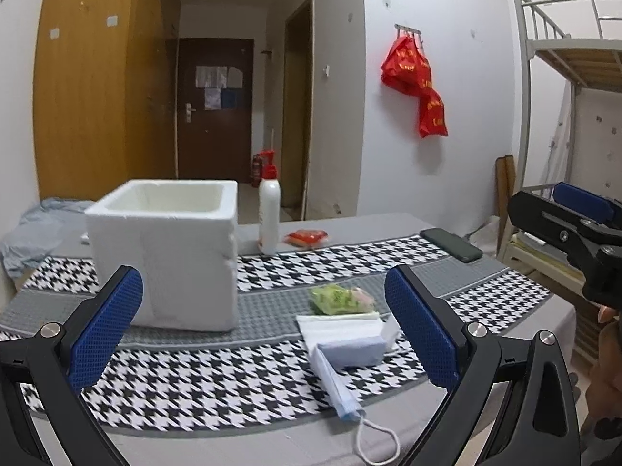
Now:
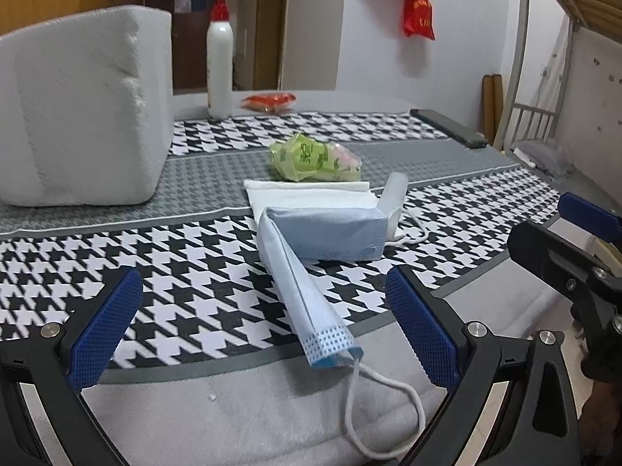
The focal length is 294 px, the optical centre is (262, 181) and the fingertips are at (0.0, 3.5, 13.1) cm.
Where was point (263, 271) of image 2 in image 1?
[312, 374]
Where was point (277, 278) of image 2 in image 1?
[321, 378]
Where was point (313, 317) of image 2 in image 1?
[341, 395]
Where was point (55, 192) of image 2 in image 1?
[163, 320]
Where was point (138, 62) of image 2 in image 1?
[234, 250]
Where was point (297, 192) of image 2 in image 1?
[331, 323]
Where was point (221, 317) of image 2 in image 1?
[290, 399]
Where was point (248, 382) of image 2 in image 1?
[307, 430]
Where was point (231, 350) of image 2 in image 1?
[297, 415]
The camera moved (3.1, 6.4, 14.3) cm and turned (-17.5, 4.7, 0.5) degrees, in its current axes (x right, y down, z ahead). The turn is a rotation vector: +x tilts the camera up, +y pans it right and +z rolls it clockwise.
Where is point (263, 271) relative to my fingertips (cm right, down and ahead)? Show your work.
Same point in image 1: (312, 374)
Lens distortion: too large to triangulate
Depth ~ 18.5 cm
Right of the camera ~ 0.0 cm
Down from the camera ~ 5.8 cm
Offset = (right, down, depth) - fingertips = (0.0, 5.8, 18.5) - (0.0, 3.5, 13.1) = (0.0, 2.3, 5.4) cm
Would the fingertips close on that exact spot? no
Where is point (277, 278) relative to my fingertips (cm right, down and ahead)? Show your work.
Same point in image 1: (321, 378)
Lens distortion: too large to triangulate
Depth ~ 13.7 cm
Right of the camera ~ 0.7 cm
Down from the camera ~ 4.7 cm
Offset = (right, down, depth) - fingertips = (0.7, 4.7, 13.7) - (0.0, 3.5, 13.1) = (0.7, 1.2, 0.6) cm
Would the fingertips close on that exact spot? maybe
